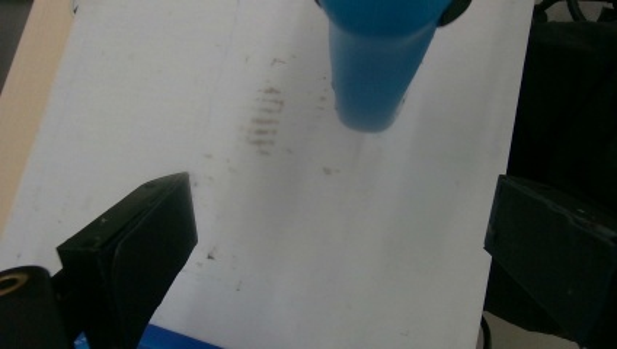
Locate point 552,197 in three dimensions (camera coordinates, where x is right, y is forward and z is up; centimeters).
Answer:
(5.5, 7.1, -0.5)

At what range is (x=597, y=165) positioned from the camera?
370 millimetres

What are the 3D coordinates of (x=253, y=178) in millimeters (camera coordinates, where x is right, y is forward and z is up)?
(-56, 321, -3)

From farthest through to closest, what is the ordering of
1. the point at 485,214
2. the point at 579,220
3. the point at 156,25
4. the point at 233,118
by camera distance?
the point at 156,25 > the point at 233,118 > the point at 485,214 > the point at 579,220

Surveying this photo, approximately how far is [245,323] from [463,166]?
256 millimetres

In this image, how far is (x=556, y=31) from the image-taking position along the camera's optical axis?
408mm

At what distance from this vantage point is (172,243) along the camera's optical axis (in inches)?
3.26

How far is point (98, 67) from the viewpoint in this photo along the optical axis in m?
0.36

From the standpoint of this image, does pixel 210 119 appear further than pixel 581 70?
No

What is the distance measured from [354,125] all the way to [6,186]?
1.377ft

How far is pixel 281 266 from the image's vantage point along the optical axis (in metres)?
0.30

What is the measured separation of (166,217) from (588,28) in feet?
1.78

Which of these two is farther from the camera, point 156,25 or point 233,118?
point 156,25

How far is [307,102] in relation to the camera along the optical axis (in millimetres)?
326

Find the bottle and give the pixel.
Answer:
(374,66)

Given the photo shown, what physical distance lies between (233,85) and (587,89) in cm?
42.0

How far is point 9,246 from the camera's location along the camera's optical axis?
0.35 m

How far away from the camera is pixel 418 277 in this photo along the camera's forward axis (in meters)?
0.29
